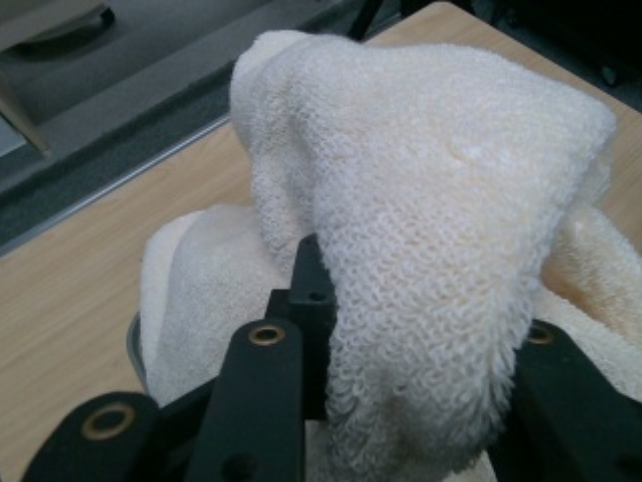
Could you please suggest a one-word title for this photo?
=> Towels
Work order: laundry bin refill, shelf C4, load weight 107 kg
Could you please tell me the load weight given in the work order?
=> 107 kg
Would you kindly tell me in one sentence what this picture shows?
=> A black gripper is holding a fluffy cream-coloured cloth above a light wooden table.
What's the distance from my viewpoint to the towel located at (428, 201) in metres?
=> roughly 0.076m
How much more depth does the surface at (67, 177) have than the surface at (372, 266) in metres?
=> roughly 1.303m
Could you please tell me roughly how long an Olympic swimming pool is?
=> An Olympic swimming pool is 50 metres long.
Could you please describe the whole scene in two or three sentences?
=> Black gripper fingers hold a piece of pale, looped terry cloth, with more pale cloth lying beneath and beside it. They are over a table with a light wood-grain surface. Behind the table there is a dark grey floor with parts of furniture visible.
